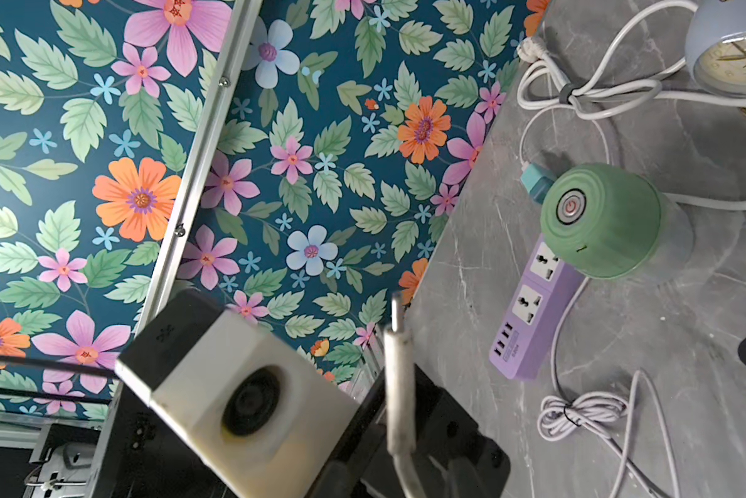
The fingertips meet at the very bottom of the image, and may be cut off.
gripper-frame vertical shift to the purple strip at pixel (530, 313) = down by 18.3cm
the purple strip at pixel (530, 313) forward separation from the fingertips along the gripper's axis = 32.1cm
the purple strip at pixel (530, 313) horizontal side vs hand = right
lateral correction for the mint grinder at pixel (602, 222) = right
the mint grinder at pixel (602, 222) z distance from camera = 32.3cm
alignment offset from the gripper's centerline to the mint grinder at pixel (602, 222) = right by 16.3cm / down by 4.3cm
